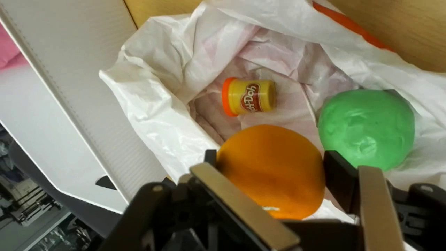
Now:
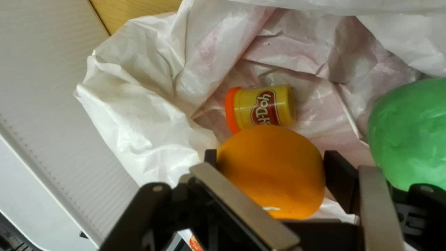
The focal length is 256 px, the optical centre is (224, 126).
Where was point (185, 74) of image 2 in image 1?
[192, 63]
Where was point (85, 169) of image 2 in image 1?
[111, 130]
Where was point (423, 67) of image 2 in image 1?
[358, 81]
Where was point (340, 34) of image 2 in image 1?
[308, 49]
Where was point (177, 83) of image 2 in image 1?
[186, 70]
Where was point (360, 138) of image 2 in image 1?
[316, 126]
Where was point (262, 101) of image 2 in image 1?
[250, 91]
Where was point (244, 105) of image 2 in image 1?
[236, 92]
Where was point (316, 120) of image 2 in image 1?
[288, 109]
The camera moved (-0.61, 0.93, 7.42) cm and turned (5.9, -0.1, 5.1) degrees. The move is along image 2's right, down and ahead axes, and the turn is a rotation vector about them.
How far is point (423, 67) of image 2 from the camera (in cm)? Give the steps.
Match in image 1: (358, 81)
Lens distortion: small
With the camera's turn undone = (358, 81) rotated by (-5.9, 0.1, -5.1) degrees = (353, 96)
Parallax in x = 353 - 423 = -70 px
Pixels from centre = 353 - 224 = 129 px
Depth = (focal length · move right - pixels from centre · move ahead) / parallax = (256 · (-0.61) - 129 · 7.42) / (-70) = (-156.16 - 957.18) / (-70) = -1113.34 / (-70) = 15.9 cm
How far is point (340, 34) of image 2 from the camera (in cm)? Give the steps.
Match in image 1: (308, 49)
Lens distortion: small
With the camera's turn undone = (308, 49) rotated by (-5.9, 0.1, -5.1) degrees = (300, 70)
Parallax in x = 300 - 340 = -40 px
Pixels from centre = 300 - 224 = 76 px
Depth = (focal length · move right - pixels from centre · move ahead) / parallax = (256 · (-0.61) - 76 · 7.42) / (-40) = (-156.16 - 563.92) / (-40) = -720.08 / (-40) = 18.0 cm
